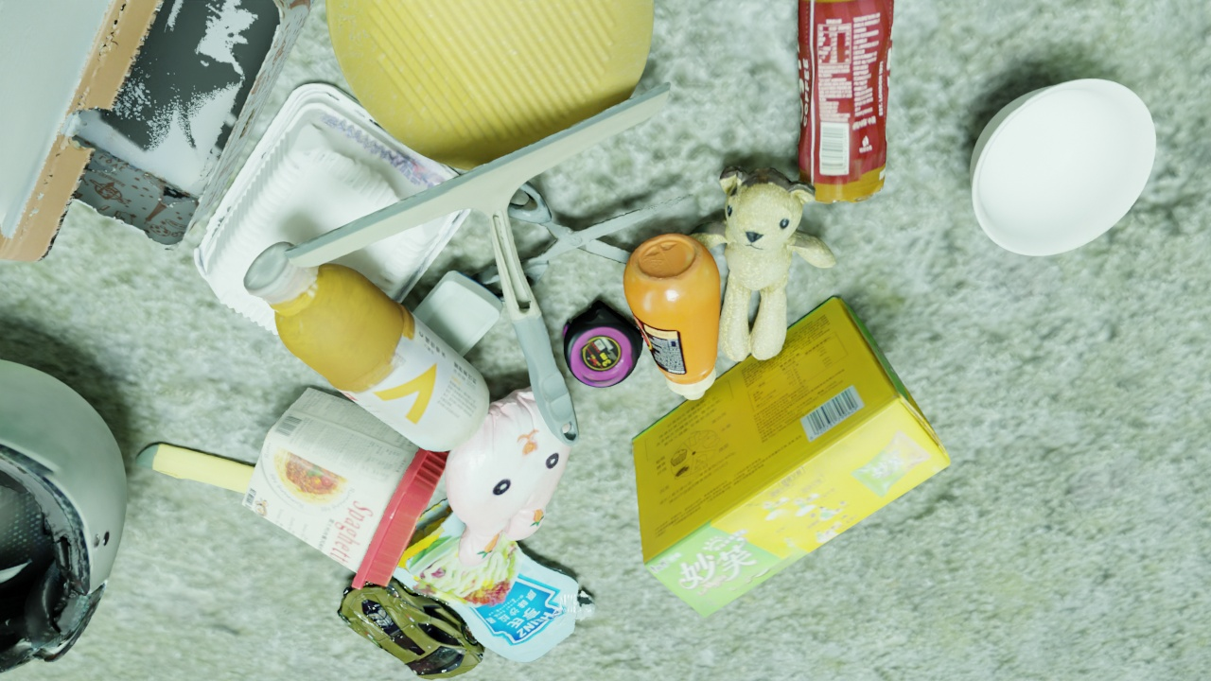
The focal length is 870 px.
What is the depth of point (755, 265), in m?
0.582
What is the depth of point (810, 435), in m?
0.604
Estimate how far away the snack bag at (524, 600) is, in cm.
77.4
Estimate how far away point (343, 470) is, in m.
0.604
